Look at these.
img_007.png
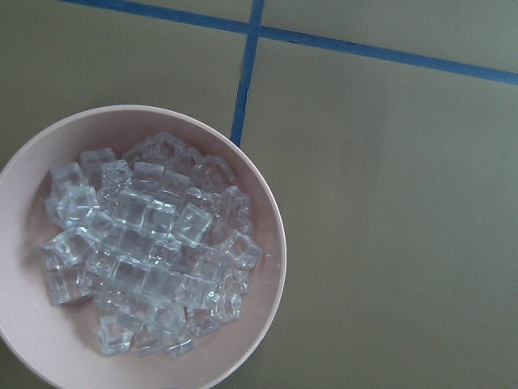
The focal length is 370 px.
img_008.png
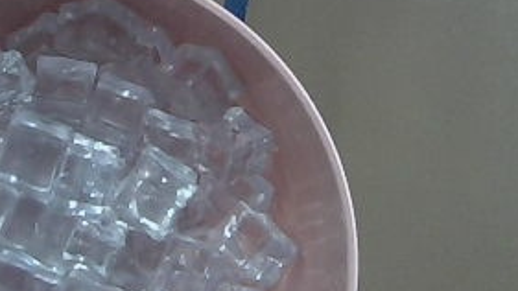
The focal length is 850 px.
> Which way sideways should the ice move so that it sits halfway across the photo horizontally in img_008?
right
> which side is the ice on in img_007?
left
